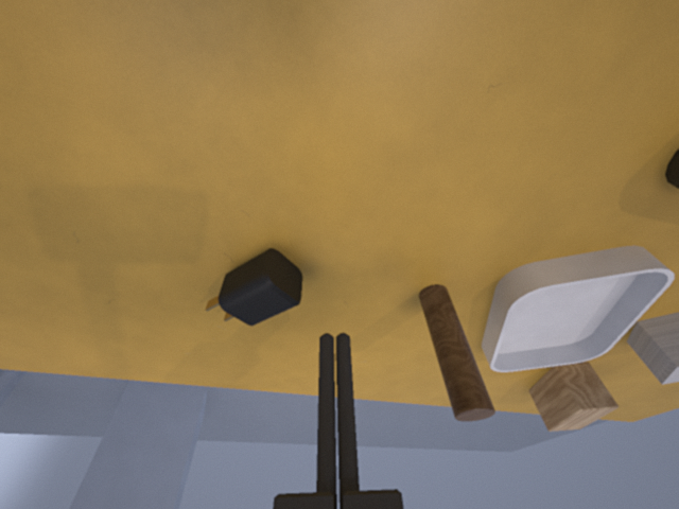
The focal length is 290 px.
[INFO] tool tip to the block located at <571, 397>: 24.9 cm
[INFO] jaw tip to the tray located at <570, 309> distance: 17.3 cm
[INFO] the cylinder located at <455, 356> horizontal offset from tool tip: 6.0 cm right
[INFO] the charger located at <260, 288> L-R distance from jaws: 3.4 cm left
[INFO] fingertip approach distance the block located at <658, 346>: 3.0 cm
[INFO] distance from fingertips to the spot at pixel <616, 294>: 19.1 cm
